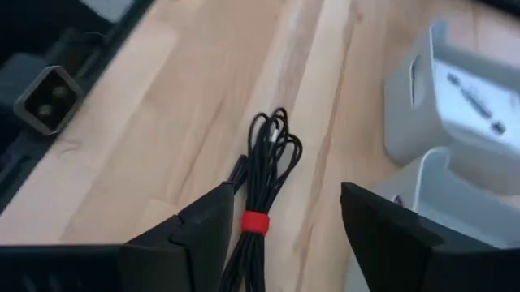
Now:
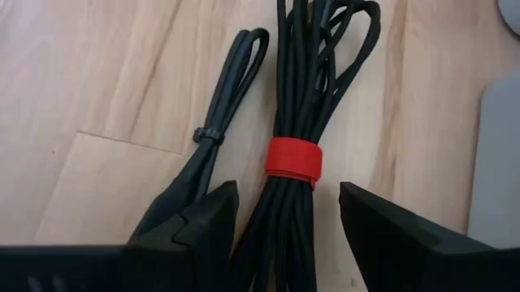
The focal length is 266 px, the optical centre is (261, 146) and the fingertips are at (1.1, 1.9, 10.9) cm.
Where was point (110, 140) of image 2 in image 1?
[167, 203]
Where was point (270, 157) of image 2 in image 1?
[243, 221]
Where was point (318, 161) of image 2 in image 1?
[267, 223]
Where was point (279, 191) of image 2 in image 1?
[244, 238]
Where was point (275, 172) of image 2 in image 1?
[246, 229]
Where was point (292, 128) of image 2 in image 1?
[255, 207]
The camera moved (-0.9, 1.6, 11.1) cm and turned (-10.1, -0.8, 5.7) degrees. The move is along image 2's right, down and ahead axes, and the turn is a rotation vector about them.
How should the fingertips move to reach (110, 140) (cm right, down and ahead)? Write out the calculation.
Match in image 1: (167, 203)
Lens distortion: small
Corrected for the turn = (167, 203) rotated by (10.1, 0.8, -5.7) degrees = (177, 164)
Shift in x = 177 − 110 = 67 px
Pixels from centre = 177 − 261 = -84 px
Depth = (focal length × move right − pixels from centre × move ahead) ÷ shift = (266 × (-0.9) − (-84) × 11.1) ÷ 67 = (-239.4 − (-932.4)) ÷ 67 = 693 ÷ 67 = 10.3 cm
Right of the camera = (x − centre x) × depth ÷ focal length = (110 − 261) × 10.3 ÷ 266 = -5.8 cm
Down from the camera = (y − centre y) × depth ÷ focal length = (140 − 146) × 10.3 ÷ 266 = -0.2 cm
From the fingertips = (right, down, depth) − fingertips = (-5.8, -0.2, 10.3) − (1.1, 1.9, 10.9) = (-6.9, -2.1, -0.6) cm
If I closed now, would that point be between the fingertips? no
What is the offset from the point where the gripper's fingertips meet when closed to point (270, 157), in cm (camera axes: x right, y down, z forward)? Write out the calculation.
Match in image 1: (243, 221)
Lens distortion: small, but the point shifts too little to triangulate reliably
Depth ≈ 9.9 cm
Right of the camera = (x − centre x) × depth ÷ focal length = (270 − 261) × 9.9 ÷ 266 = 0.3 cm
Down from the camera = (y − centre y) × depth ÷ focal length = (157 − 146) × 9.9 ÷ 266 = 0.4 cm
From the fingertips = (right, down, depth) − fingertips = (0.3, 0.4, 9.9) − (1.1, 1.9, 10.9) = (-0.8, -1.5, -1.0) cm
If I closed now, would that point be between the fingertips? maybe
